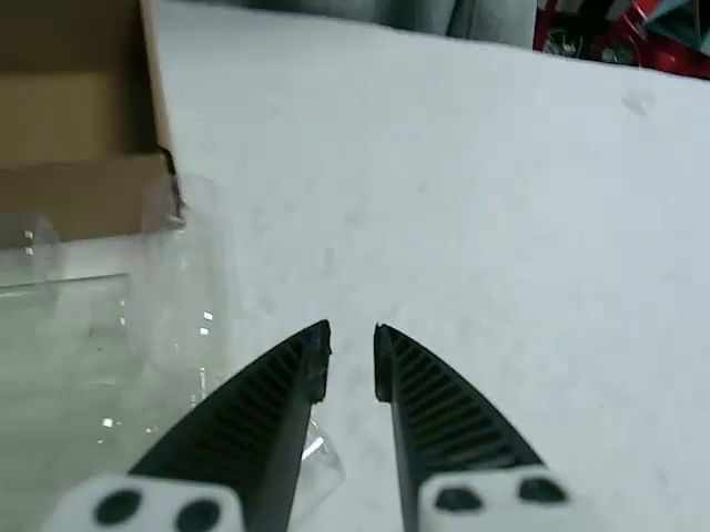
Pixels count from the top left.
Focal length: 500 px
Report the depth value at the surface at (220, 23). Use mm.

The camera is 374 millimetres from the surface at (220, 23).

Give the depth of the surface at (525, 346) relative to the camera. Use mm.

Roughly 264 millimetres.

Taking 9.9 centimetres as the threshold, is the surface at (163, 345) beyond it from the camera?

yes

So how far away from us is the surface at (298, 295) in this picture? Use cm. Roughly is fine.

Approximately 26 centimetres.

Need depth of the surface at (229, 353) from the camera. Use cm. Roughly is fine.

Its depth is about 23 centimetres.

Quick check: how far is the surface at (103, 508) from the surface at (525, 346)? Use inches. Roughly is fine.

Just about 9 inches.

